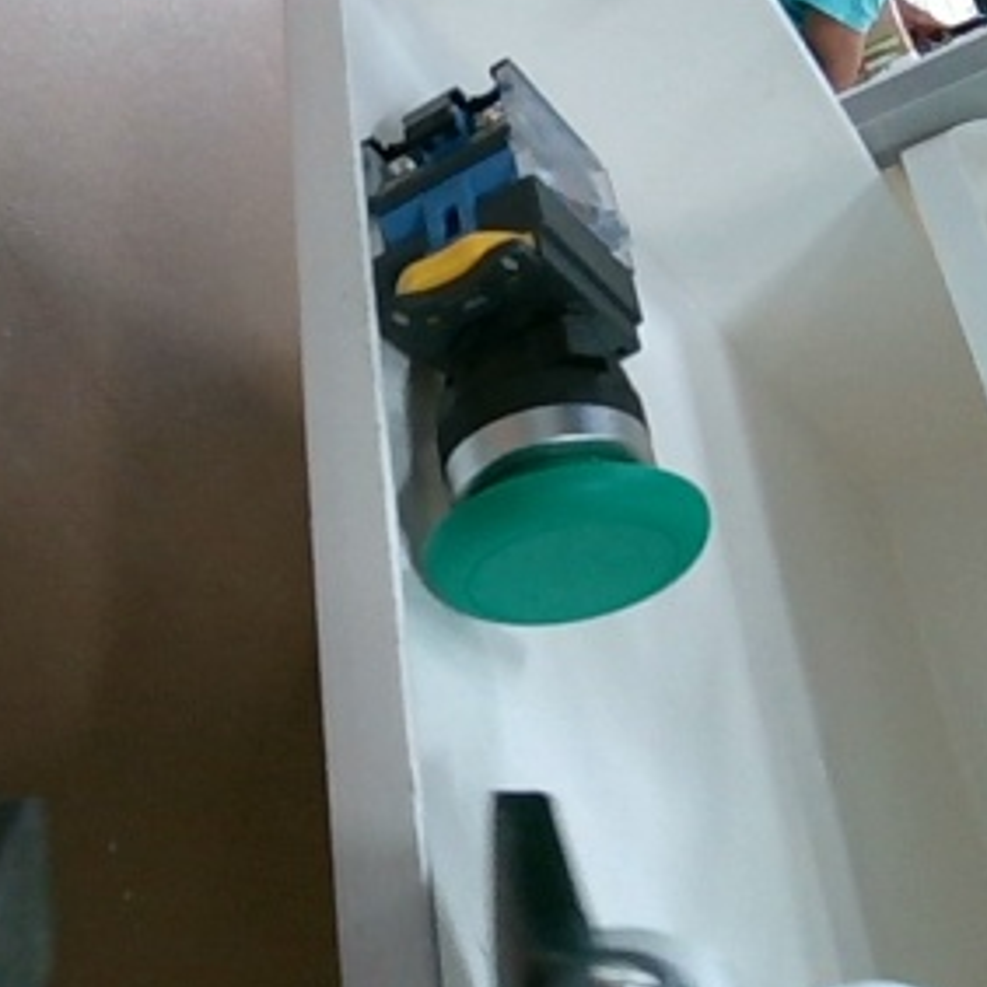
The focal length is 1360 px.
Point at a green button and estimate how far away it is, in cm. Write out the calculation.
Pixel: (579, 537)
Edge pixels: (428, 540), (705, 540)
Span in the image = 705 - 428 = 277 px
Real span: about 3.7 cm
Depth = focal length * real span / span in the image = 1360 * 3.7 / 277 = 18.2 cm
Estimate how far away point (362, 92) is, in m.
0.24
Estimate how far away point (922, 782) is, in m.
0.29
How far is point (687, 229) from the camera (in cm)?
32.4
